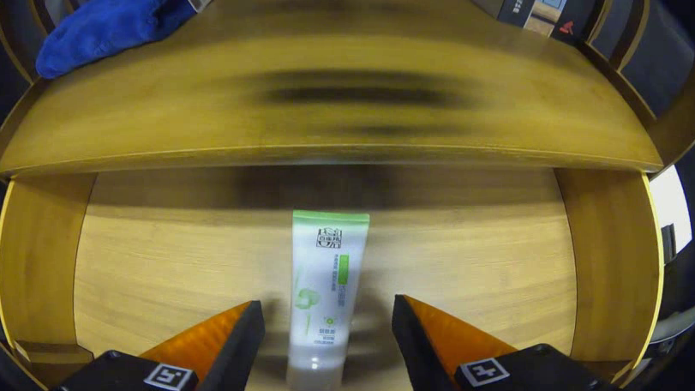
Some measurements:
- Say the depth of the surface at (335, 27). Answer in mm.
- About 148 millimetres from the camera.
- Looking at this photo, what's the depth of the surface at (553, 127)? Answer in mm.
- Around 114 millimetres.
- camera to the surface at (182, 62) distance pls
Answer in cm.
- I'd estimate 13.4 centimetres.
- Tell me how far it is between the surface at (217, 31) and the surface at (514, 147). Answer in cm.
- Estimated: 20.3 centimetres.
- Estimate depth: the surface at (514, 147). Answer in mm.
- Looks like 106 millimetres.
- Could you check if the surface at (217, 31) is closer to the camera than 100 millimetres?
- No
